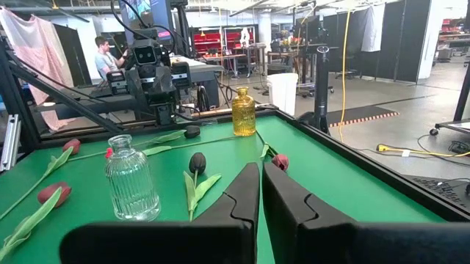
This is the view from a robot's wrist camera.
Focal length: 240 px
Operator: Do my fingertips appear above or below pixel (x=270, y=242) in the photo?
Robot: In the photo, the fingertips are above pixel (x=270, y=242).
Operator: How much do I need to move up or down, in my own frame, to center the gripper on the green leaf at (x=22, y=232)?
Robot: Target offset 18 centimetres down.
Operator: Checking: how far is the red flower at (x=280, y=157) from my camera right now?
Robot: 43 centimetres.
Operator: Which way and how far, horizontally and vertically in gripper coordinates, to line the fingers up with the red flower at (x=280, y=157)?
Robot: The gripper should go 6 centimetres to the right and 14 centimetres down.
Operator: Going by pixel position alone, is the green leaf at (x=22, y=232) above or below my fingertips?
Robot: The green leaf at (x=22, y=232) appears below the fingertips in the photo.
